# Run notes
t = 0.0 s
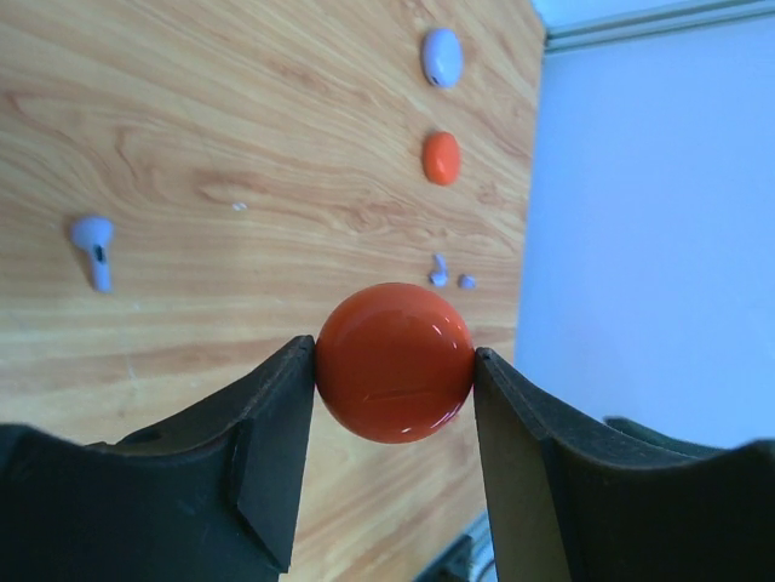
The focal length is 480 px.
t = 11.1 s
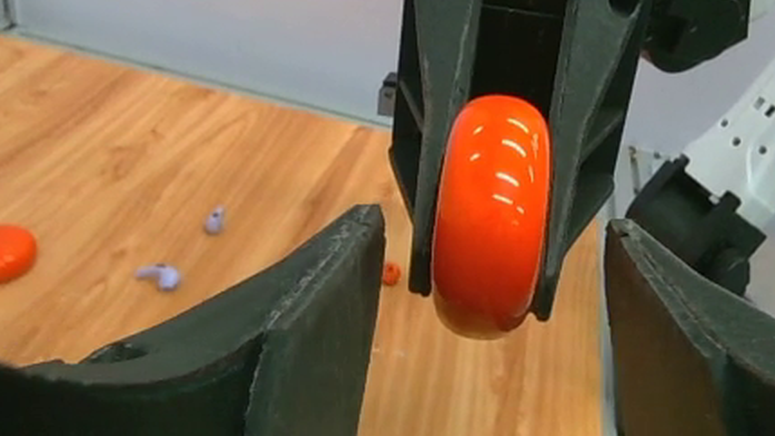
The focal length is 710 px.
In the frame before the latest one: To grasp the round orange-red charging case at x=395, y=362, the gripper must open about 0.05 meters.
